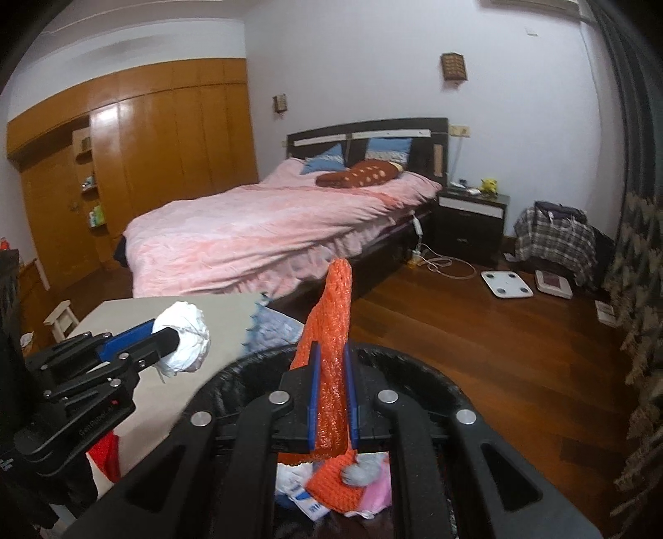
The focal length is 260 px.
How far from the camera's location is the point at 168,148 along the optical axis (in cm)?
242.1

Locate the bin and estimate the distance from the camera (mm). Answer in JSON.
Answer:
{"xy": [414, 369], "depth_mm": 317}

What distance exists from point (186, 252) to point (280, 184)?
1543mm

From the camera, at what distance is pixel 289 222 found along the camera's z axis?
993 mm

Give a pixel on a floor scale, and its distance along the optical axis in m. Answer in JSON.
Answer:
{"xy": [506, 283], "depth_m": 1.315}

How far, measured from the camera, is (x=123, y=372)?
9.9cm

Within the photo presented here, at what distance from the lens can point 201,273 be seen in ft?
2.441

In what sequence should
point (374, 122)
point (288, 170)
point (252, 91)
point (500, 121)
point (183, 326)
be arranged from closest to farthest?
point (183, 326) → point (500, 121) → point (374, 122) → point (288, 170) → point (252, 91)

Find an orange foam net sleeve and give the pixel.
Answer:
(336, 315)

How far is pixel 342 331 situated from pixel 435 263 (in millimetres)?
1666

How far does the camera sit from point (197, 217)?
1230 mm

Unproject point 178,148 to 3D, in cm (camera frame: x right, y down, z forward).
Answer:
(-198.2, -174.9, 252.5)

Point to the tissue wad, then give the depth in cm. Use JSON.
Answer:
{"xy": [187, 336], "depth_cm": 16.3}

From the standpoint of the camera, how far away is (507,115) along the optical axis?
3.972 ft

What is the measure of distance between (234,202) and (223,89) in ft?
8.575

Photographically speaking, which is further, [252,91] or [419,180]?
[252,91]

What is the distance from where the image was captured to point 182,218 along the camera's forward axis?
4.237 feet

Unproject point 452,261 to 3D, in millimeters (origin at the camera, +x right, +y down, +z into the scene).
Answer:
(854, -157, 1659)

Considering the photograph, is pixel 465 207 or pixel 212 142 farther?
pixel 212 142

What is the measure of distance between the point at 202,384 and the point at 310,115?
296.8 cm

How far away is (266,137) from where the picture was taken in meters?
3.086
